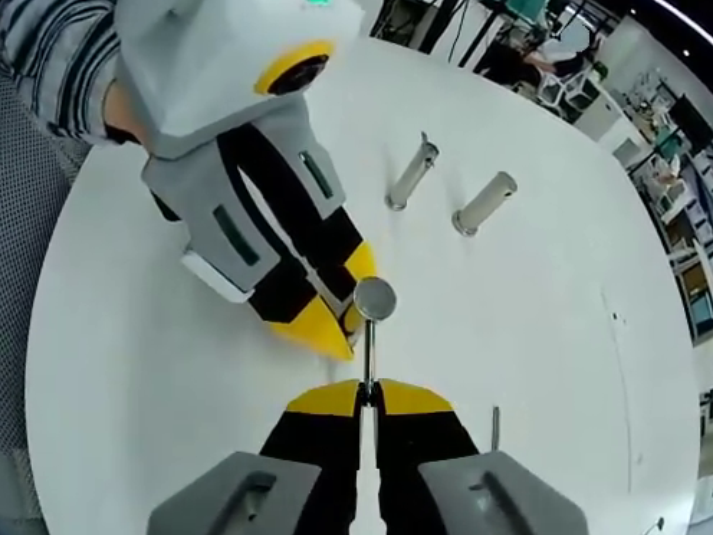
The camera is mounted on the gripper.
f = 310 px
**Give me the range from the camera to the point at (544, 144). Give it in inches. Return JSON.**
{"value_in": 16.5}

**How far is the point at (525, 167) from me, looking through this camera, in inches? Return JSON.**
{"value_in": 13.8}

**For this image, is the point at (503, 204) less than 8 in away from the camera? Return JSON.**
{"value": false}

**How far does the point at (521, 46) lie from the point of view of this shot, in inches? Return JSON.**
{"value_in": 60.6}

**Next, the distance between the point at (521, 46) and the point at (503, 204). Give it in inches. Return JSON.**
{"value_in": 88.2}

**The point at (545, 200) and the point at (557, 40): distance, in inches? Return JSON.**
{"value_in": 94.1}

**distance camera the point at (557, 40)
Give it in inches. Return JSON.**
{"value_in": 57.5}

**Tell me the distance between the camera and the point at (519, 331). Give it in inches. Return JSON.**
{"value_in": 9.0}

